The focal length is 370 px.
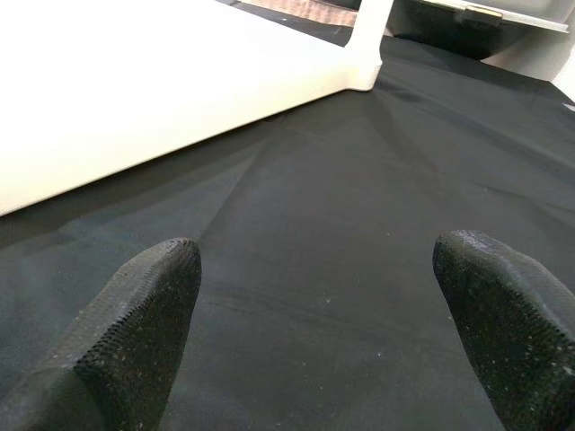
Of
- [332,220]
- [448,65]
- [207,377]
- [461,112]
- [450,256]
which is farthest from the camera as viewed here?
[448,65]

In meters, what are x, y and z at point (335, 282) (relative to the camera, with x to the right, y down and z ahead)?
(0.028, 0.041, 0.212)

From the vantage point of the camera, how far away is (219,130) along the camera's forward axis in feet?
1.003

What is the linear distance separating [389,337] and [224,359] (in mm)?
85

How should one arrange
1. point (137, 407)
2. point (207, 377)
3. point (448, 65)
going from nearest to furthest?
point (137, 407)
point (207, 377)
point (448, 65)

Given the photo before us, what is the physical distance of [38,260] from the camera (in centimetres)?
18.6

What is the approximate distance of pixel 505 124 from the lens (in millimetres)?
466

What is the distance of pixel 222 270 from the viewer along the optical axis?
204mm

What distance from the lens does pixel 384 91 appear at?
485 millimetres

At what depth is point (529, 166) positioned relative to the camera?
379mm

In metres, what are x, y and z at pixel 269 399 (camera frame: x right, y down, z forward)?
(-0.007, 0.080, 0.154)

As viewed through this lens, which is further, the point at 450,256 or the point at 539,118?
the point at 539,118

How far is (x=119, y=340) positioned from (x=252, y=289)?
137 mm

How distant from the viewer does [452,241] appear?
3.67 inches

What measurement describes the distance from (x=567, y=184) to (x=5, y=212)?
1.528 feet

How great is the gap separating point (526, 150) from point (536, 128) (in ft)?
0.302

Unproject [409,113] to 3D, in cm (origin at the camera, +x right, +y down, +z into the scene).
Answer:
(14.8, -11.9, 44.1)

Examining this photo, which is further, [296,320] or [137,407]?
[296,320]

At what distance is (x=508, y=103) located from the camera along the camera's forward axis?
21.45 inches

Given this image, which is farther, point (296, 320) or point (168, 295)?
point (296, 320)

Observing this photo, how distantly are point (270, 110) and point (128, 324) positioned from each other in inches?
12.26

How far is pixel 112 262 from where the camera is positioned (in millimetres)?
193

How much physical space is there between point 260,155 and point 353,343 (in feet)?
0.578
